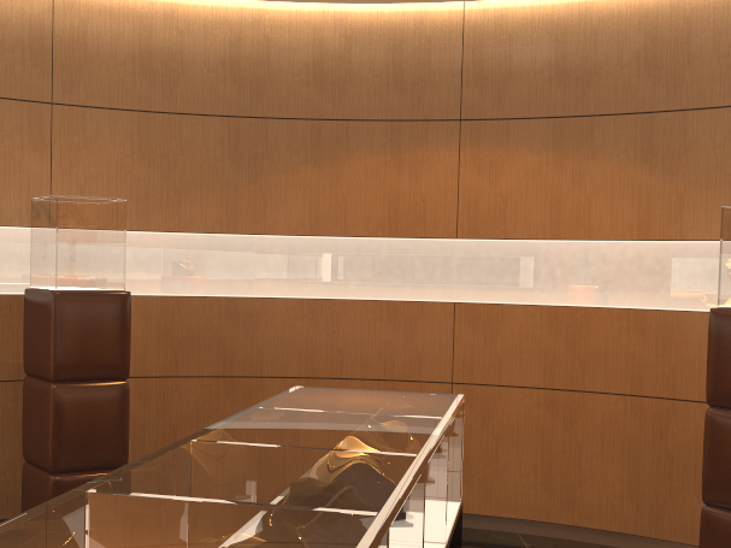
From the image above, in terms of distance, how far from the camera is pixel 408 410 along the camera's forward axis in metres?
3.27

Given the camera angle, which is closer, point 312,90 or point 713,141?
point 713,141

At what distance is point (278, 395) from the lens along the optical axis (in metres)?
3.52

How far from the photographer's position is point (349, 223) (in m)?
6.91

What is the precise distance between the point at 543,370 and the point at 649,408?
2.18ft

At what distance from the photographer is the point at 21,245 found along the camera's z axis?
20.4ft

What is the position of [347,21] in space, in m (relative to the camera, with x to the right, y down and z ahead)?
(-0.12, -1.61, 6.90)

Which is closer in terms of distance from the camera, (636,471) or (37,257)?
(37,257)

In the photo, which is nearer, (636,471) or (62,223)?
(62,223)

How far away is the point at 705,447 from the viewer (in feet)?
17.7

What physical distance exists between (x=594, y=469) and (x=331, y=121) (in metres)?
2.71

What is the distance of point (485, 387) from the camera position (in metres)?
6.82

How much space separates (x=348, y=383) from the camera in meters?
6.92

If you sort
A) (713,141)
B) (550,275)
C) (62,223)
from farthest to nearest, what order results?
(550,275) → (713,141) → (62,223)

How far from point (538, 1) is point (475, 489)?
120 inches

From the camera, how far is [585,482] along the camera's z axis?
21.7 feet

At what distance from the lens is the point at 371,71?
22.7 ft

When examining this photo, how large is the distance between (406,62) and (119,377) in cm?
275

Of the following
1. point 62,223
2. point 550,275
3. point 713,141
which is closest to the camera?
point 62,223

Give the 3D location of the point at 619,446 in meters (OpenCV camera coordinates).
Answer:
(1.51, 1.03, 6.52)

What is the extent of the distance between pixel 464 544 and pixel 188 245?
2.52 meters

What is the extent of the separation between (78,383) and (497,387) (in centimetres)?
266

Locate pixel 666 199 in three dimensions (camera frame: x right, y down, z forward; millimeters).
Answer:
(1734, -428, 6404)
